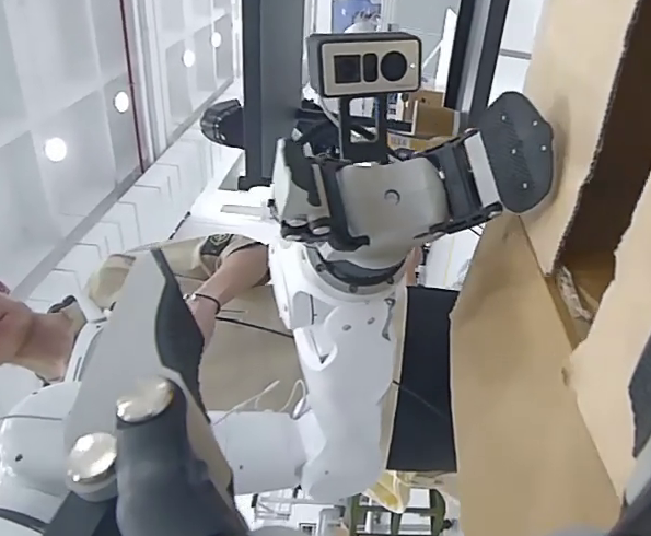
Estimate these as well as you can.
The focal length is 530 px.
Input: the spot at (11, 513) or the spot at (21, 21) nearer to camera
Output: spot at (11, 513)
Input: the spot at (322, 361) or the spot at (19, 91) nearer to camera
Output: spot at (322, 361)
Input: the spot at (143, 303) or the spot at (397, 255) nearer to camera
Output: spot at (143, 303)
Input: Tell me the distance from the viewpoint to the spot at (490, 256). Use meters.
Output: 0.303
